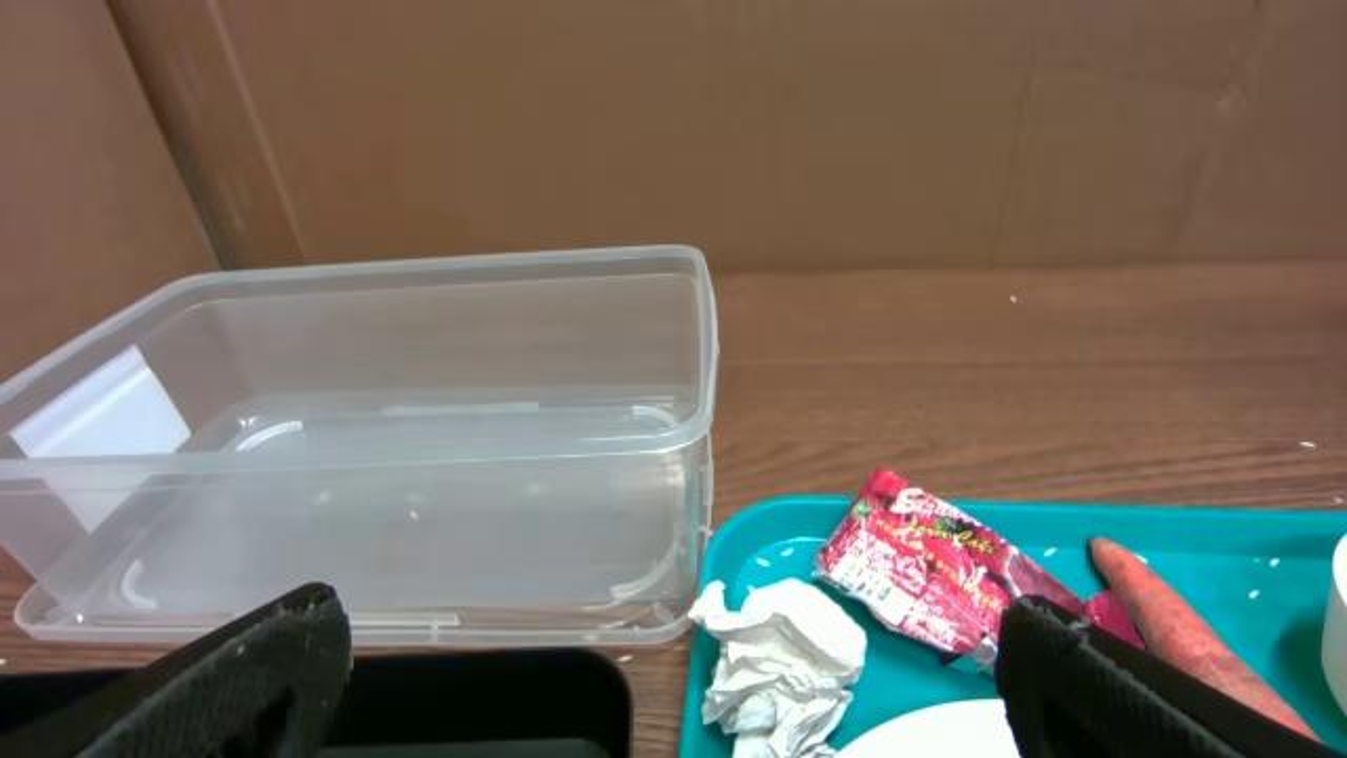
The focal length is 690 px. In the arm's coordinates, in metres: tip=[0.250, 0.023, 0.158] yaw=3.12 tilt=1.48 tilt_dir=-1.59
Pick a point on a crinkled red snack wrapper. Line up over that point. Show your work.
Crinkled red snack wrapper: pixel (927, 580)
Where the gripper would land: below the image
Error right in the image ~ 0.099 m
Error up in the image ~ 0.135 m
Image right, in the arm's axes = (cos(yaw), sin(yaw)) = (cos(3.12), sin(3.12)) = (-1.000, 0.022)
Image up, in the arm's axes = (-sin(yaw), cos(yaw)) = (-0.022, -1.000)
Move = error right * image right + error up * image up = 0.099 * (-1.000, 0.022) + 0.135 * (-0.022, -1.000) = (-0.102, -0.133) m
Goal = tip + move = (0.250, 0.023) + (-0.102, -0.133) = (0.148, -0.110) m
Length of the move = sqrt((-0.102)**2 + (-0.133)**2) = 0.168 m
Already lined up (within 0.02 m)? 0.168 >= 0.02, so no
